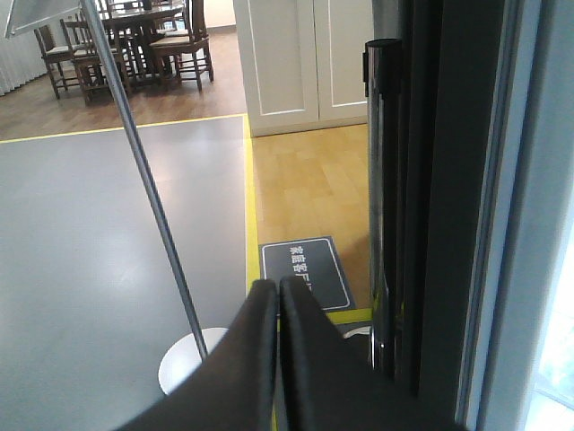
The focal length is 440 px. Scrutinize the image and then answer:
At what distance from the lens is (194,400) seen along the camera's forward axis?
0.215ft

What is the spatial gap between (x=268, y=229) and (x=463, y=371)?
5.054ft

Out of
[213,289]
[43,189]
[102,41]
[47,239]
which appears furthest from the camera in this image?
[43,189]

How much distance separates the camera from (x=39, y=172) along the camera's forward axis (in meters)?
2.837

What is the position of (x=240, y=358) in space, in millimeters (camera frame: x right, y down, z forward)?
(-6, 29, 78)

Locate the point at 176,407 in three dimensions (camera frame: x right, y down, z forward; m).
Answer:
(-0.014, 0.030, 0.064)

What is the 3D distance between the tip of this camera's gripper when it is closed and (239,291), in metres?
1.495

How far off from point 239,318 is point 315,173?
7.620 ft

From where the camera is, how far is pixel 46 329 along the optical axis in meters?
1.515

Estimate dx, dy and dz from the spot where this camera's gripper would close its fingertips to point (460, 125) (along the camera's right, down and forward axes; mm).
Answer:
(138, -83, 217)

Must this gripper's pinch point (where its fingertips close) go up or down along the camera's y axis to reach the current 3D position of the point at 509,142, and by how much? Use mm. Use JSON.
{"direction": "up", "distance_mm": 69}

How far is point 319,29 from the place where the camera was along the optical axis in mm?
2796

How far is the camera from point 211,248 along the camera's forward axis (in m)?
1.848

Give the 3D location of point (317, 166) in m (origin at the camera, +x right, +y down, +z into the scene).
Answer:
(0.224, -0.161, 2.486)

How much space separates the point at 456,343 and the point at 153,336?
1.187m

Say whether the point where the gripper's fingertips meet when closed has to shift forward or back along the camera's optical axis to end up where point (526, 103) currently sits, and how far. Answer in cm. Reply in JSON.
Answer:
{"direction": "forward", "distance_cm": 19.4}

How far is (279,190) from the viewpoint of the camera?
89.62 inches

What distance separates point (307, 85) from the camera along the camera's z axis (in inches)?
115.62

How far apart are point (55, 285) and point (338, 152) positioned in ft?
5.343

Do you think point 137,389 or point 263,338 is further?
point 137,389

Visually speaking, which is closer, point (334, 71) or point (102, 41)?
point (102, 41)

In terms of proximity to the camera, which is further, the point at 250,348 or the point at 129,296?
the point at 129,296

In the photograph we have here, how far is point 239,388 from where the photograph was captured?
0.224 ft

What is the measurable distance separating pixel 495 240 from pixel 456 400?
0.593 feet

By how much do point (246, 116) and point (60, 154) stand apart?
1.333 meters

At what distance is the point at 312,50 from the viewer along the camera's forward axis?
2.846 metres

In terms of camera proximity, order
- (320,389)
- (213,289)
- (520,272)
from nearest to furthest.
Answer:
(320,389) → (520,272) → (213,289)
